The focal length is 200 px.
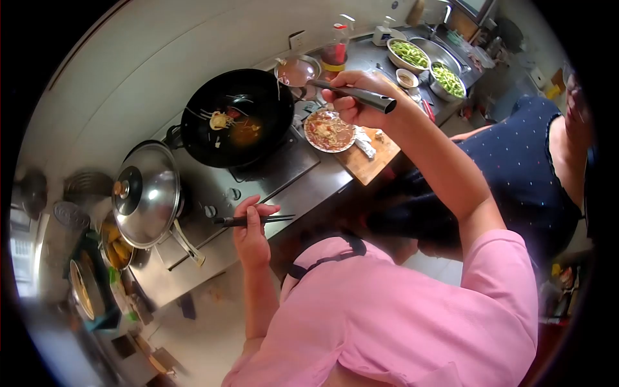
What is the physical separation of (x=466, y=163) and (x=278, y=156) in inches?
23.03

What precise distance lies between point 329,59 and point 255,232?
0.72 meters

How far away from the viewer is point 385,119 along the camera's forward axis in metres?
0.23

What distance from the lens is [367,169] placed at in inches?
26.24

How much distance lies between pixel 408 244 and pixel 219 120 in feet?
4.72

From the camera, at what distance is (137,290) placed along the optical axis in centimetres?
56.9

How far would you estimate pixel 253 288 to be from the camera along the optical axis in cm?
32.6

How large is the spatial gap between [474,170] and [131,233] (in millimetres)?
861

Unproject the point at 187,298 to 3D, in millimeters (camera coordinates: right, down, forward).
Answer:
(-846, 824, 1206)

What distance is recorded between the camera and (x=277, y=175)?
2.251 ft

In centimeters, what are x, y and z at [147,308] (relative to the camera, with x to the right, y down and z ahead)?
(-62.8, 48.4, 54.3)

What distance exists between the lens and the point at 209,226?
0.75m

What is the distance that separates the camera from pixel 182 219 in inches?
27.17

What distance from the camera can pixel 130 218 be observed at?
0.46 m

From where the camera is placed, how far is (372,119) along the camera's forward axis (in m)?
0.24

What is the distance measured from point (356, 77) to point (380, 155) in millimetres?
507

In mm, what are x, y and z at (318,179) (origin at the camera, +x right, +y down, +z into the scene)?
(75, -46, 688)
